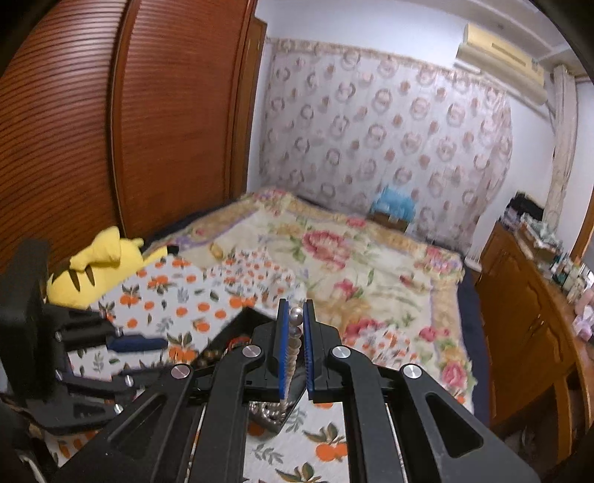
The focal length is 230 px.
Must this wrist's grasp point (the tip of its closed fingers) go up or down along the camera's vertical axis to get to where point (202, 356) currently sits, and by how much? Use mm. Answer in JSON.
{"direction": "down", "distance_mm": 91}

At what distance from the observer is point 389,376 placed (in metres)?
0.07

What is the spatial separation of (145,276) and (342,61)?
2123 millimetres

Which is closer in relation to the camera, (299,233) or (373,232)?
(299,233)

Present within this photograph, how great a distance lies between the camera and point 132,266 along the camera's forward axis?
608 millimetres

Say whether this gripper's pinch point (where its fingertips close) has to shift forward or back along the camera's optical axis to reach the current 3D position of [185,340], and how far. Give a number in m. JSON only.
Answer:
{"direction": "forward", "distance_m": 0.175}

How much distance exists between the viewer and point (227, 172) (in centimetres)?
129.4

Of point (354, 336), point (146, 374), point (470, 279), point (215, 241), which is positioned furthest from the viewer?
point (470, 279)

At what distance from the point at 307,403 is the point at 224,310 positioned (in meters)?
0.20

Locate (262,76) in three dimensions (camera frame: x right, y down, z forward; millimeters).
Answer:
(-328, -1706, 1745)

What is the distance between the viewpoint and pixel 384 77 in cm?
139.4

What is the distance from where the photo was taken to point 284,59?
1.61 meters

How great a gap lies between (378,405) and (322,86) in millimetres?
2196

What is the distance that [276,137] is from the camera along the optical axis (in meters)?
2.05

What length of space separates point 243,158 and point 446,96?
1.97m

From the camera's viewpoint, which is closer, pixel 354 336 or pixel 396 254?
pixel 354 336

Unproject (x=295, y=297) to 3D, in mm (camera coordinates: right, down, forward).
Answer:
(-3, 145, 705)

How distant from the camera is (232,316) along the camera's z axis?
36.0 cm

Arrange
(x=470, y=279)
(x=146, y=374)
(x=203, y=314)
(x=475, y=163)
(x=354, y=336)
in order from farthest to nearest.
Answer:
(x=475, y=163) → (x=470, y=279) → (x=354, y=336) → (x=203, y=314) → (x=146, y=374)

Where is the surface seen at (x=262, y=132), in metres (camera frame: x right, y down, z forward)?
(-0.343, -1.201, 2.081)

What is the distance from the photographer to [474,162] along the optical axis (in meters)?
1.36

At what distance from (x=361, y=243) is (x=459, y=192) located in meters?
1.18

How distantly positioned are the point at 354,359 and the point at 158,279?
1.438 ft

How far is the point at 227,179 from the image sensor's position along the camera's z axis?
1321mm

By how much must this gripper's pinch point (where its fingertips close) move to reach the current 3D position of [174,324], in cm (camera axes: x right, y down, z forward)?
(-20.1, 8.5, 19.4)

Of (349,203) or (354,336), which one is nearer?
(354,336)

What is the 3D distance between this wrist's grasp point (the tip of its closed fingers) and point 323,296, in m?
0.71
